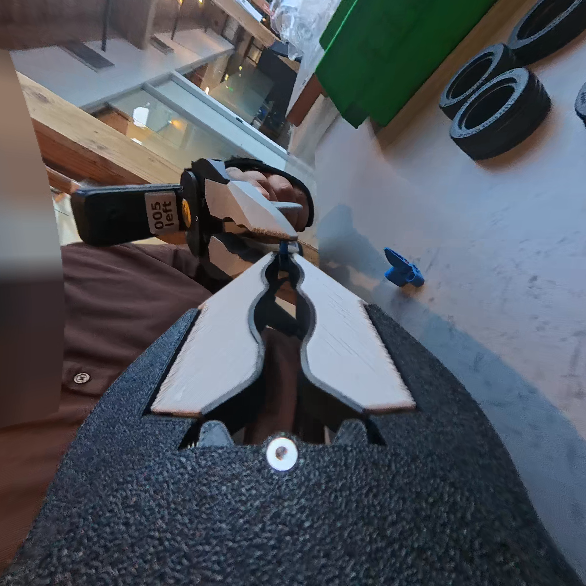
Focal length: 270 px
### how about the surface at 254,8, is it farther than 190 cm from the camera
Yes.

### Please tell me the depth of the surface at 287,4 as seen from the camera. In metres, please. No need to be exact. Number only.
0.58

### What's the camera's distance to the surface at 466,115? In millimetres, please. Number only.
173

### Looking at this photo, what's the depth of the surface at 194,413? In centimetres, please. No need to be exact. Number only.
6

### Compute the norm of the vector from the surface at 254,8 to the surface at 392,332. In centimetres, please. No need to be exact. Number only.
556

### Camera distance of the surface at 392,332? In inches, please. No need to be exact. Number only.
3

